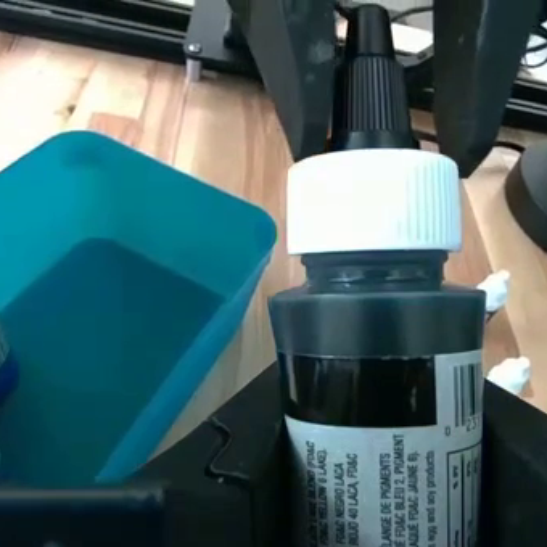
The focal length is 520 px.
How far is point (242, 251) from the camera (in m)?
0.28
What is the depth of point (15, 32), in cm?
42.1
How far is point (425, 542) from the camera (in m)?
0.07
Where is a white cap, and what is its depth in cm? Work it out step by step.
Location: (370, 195)
Edge pixels: (286, 202), (458, 199)
Apparent span = √((458 − 286)² + (202 − 199)²) = 172 px
Physical span ≈ 2.5 cm
Distance = focal length × physical span / apparent span = 520 × 2.5 / 172 = 7.6 cm
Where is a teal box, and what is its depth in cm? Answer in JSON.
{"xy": [121, 251], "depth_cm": 30.5}
